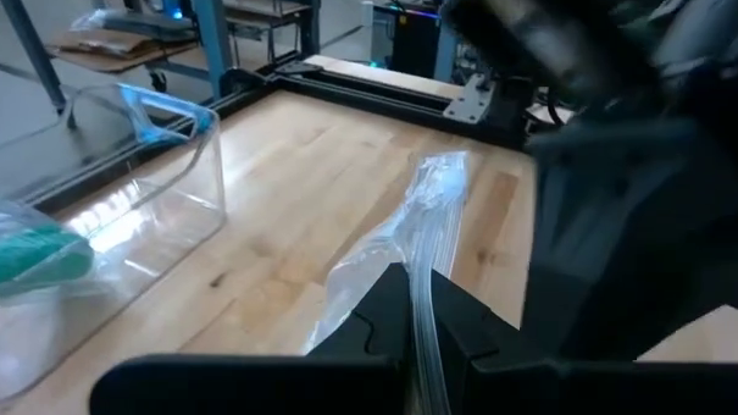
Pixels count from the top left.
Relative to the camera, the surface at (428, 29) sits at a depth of 2117 millimeters.
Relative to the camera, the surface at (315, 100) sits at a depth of 647 millimeters.
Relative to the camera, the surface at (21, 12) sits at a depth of 1776 millimeters.
